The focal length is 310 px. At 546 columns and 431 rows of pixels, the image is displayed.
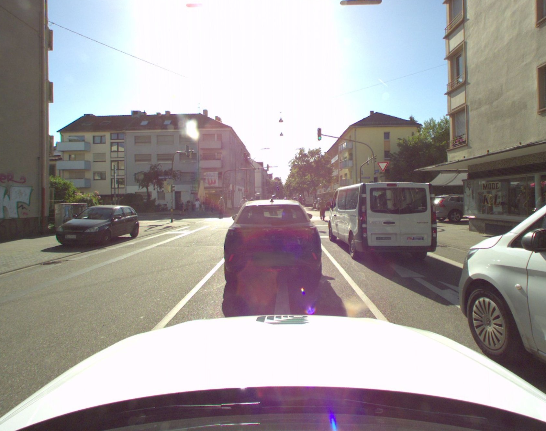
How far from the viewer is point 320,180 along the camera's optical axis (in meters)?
58.0

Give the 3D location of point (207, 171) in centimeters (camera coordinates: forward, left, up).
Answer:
(4725, 981, 661)

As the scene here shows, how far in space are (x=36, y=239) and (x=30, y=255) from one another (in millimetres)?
4200

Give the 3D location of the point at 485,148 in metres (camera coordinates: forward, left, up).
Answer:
(12.36, -8.58, 2.68)

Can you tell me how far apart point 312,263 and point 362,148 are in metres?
43.8

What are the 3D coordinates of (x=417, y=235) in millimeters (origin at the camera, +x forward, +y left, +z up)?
(7302, -3375, -452)

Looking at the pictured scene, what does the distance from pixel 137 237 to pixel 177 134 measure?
3623 cm

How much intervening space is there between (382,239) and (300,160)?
48558 mm

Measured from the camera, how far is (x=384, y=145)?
45893 mm

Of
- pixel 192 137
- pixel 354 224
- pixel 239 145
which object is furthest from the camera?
pixel 239 145

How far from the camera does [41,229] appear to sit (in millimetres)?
14444

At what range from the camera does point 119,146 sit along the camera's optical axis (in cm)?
5019

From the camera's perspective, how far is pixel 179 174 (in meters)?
43.8

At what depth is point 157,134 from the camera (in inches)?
1851

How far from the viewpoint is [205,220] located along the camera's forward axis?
24697mm

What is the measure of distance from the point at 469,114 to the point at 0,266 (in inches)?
675

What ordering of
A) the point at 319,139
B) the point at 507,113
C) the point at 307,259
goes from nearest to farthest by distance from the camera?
the point at 307,259 < the point at 507,113 < the point at 319,139

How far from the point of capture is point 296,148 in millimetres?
46223

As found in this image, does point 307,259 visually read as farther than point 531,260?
Yes

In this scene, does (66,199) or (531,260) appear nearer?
(531,260)

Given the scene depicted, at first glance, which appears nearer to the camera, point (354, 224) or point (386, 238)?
point (386, 238)

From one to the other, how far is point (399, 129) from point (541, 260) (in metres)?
48.2

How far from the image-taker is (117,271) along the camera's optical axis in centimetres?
720
